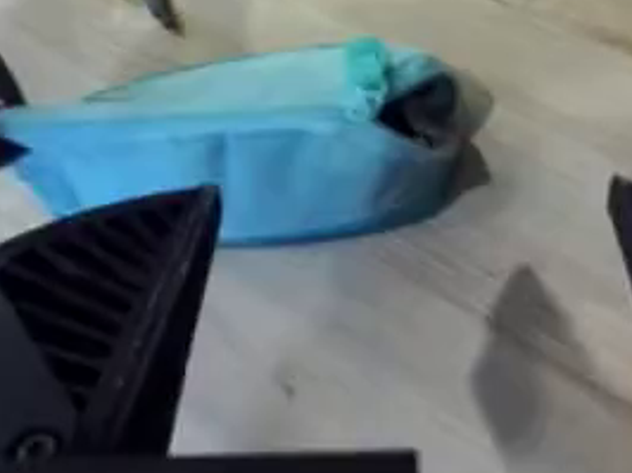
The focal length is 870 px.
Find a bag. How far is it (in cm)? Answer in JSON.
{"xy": [317, 129], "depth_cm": 33.5}
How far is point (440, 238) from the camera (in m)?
0.400
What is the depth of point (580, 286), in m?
0.374
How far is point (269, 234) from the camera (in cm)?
39.1
